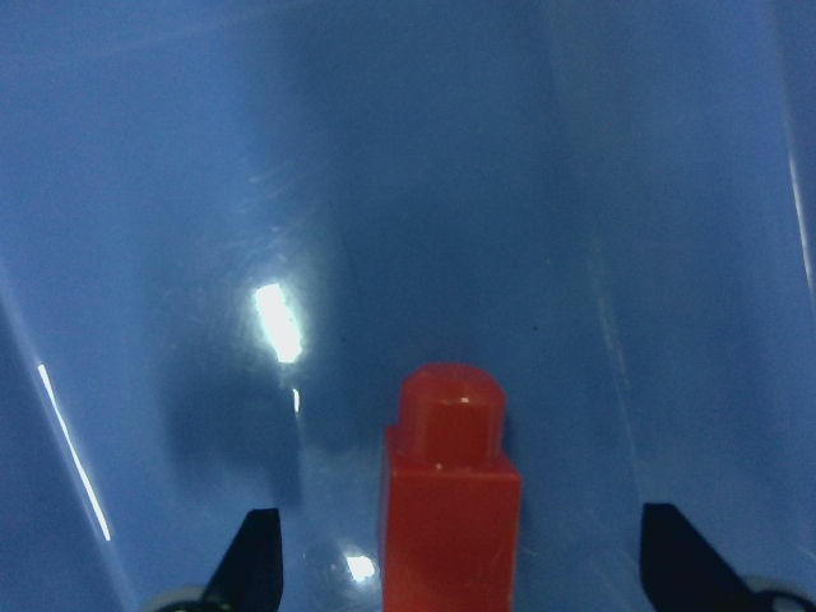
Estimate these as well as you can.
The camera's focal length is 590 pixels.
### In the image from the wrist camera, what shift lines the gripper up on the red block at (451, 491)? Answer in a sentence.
The end effector points straight at the red block at (451, 491) after shifting 0.3 centimetres left and 1.6 centimetres up.

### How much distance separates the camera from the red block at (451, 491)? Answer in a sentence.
The photo places the red block at (451, 491) at a depth of 14.0 centimetres.

